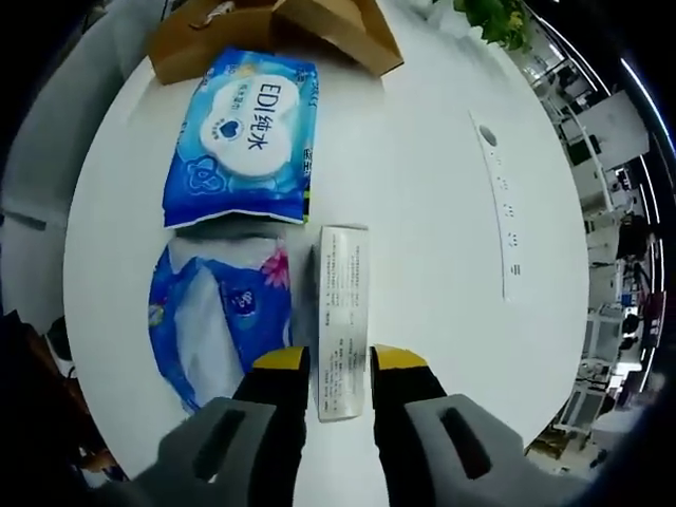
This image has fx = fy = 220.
The depth of the spot at (193,344) is 96mm.
Between the spot at (267,87) and the spot at (501,268), the one more in the foreground is the spot at (267,87).
Looking through the camera, the spot at (254,303) is about 117mm away.
The photo places the spot at (308,266) at a depth of 177mm.
In this photo, of the spot at (194,275) and the spot at (323,85), the one closer to the camera is the spot at (194,275).
